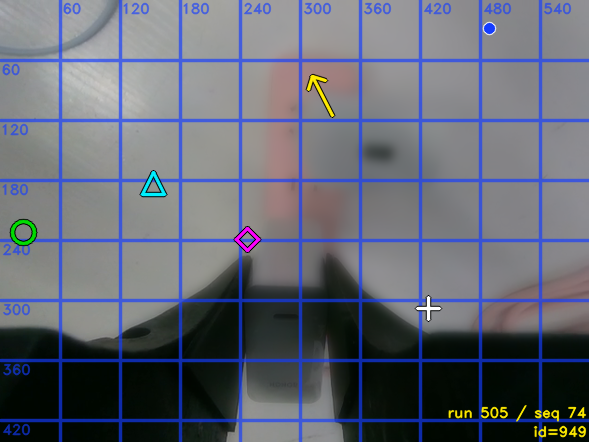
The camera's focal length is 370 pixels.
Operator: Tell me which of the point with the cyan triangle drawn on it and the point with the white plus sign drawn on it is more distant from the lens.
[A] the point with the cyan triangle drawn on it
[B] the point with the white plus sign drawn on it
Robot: [B] the point with the white plus sign drawn on it
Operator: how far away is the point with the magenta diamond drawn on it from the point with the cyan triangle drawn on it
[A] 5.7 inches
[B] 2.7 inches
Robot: [B] 2.7 inches
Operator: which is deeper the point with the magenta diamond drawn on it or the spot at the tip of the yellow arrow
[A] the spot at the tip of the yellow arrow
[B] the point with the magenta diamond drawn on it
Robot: [B] the point with the magenta diamond drawn on it
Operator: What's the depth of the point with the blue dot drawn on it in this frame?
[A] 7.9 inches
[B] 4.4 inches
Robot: [A] 7.9 inches
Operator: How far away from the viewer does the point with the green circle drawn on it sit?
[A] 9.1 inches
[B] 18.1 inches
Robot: [A] 9.1 inches
